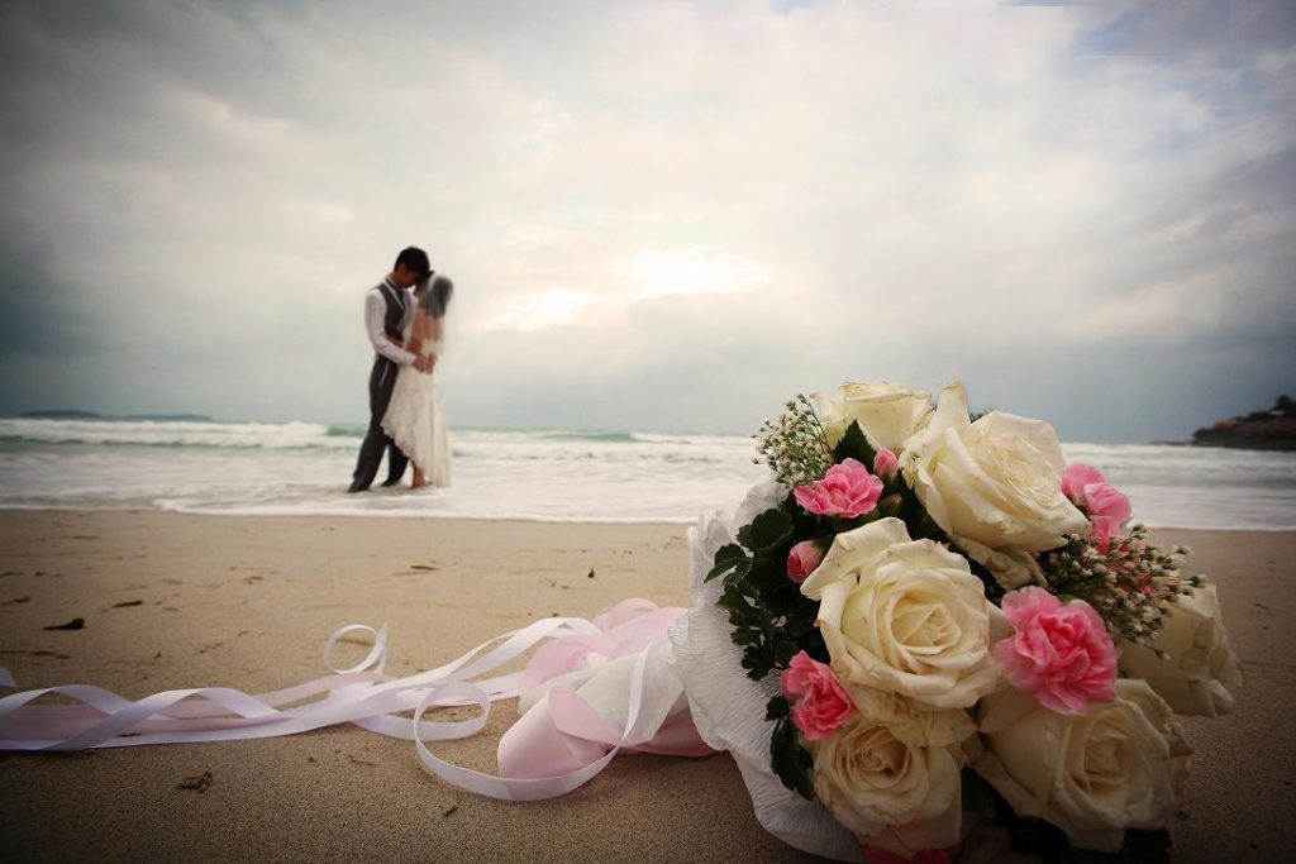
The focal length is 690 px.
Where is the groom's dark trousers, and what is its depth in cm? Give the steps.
Location: (376, 433)
Opposite edges: (368, 487), (384, 358)
Span in pixels = sqrt((384 - 368)**2 + (487 - 358)**2) = 130 px
Actual span ~ 93.3 cm
Depth = focal length * actual span / span in pixels = 690 * 93.3 / 130 = 495.2 cm
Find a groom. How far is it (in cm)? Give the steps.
Location: (385, 363)
Opposite edges: (365, 490), (403, 249)
Span in pixels = sqrt((403 - 365)**2 + (490 - 249)**2) = 244 px
Actual span ~ 174.1 cm
Depth = focal length * actual span / span in pixels = 690 * 174.1 / 244 = 492.3 cm
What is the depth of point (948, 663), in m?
1.23
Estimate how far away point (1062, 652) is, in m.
1.24
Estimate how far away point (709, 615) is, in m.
1.43
